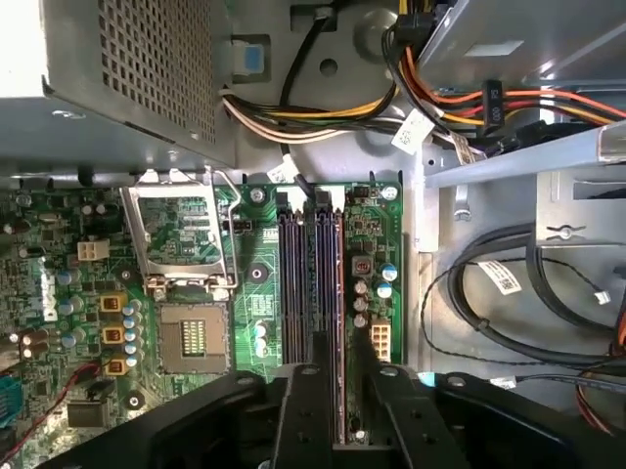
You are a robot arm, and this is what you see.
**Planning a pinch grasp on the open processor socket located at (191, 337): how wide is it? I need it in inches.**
1.5 inches.

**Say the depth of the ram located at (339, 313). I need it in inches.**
8.0 inches.

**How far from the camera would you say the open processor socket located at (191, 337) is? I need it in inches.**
8.7 inches.

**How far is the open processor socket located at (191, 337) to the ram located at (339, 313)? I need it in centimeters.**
8.7 centimeters.

